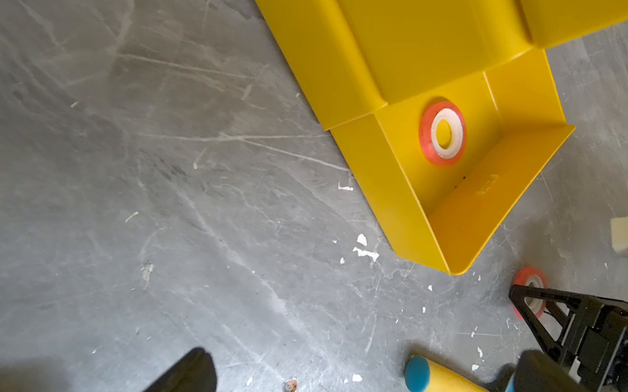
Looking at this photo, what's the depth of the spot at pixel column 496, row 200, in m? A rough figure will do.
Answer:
Roughly 0.23 meters from the viewpoint.
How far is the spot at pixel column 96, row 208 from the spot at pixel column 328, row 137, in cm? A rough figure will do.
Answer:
roughly 14 centimeters
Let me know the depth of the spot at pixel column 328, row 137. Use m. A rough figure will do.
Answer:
0.23 meters or so.
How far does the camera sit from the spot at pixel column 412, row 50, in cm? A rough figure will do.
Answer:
Its depth is about 12 centimeters.
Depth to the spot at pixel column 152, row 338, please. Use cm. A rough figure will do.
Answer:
The depth is 19 centimeters.
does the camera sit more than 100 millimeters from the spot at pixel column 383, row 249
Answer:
Yes.
